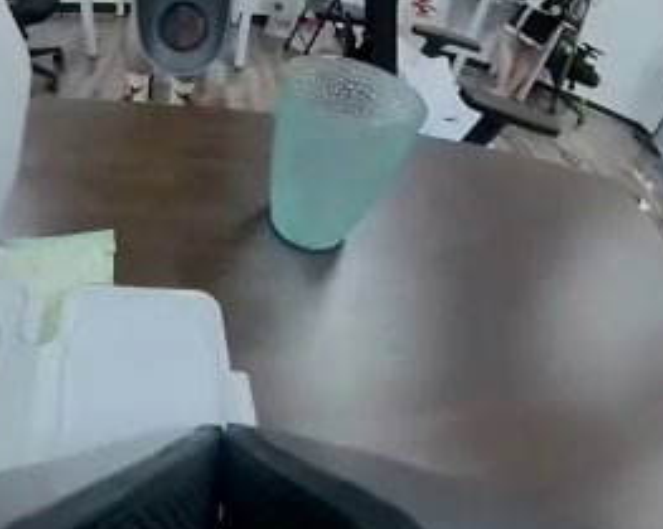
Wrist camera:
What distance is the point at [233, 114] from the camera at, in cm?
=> 32.4 cm
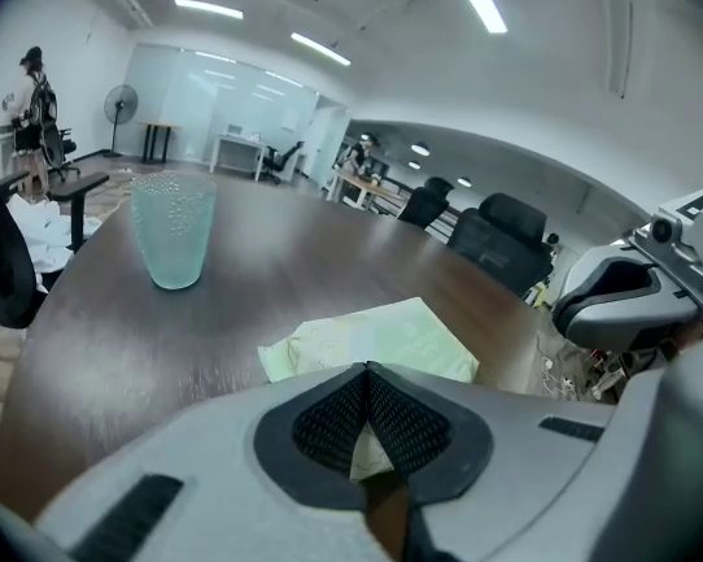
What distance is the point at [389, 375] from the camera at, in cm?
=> 9.7 cm
